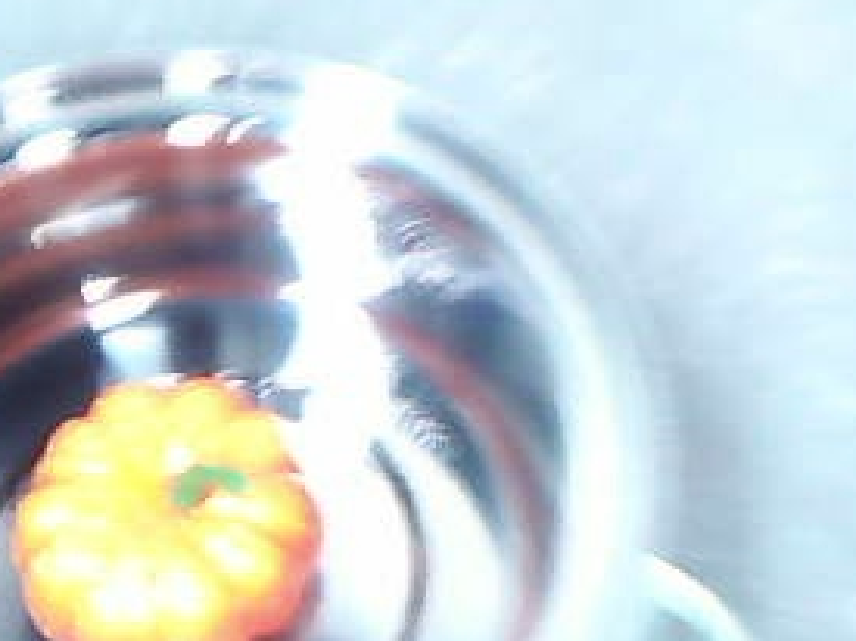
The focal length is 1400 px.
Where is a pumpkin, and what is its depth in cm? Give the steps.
Location: (166, 527)
Opposite edges: (47, 440), (295, 629)
Size in pixels = √((295 − 47)² + (629 − 440)²) = 312 px
True size ≈ 8.2 cm
Depth = focal length × true size / size in pixels = 1400 × 8.2 / 312 = 36.8 cm
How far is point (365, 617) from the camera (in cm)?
42.5
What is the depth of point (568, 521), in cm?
35.3
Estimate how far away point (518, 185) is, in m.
0.38
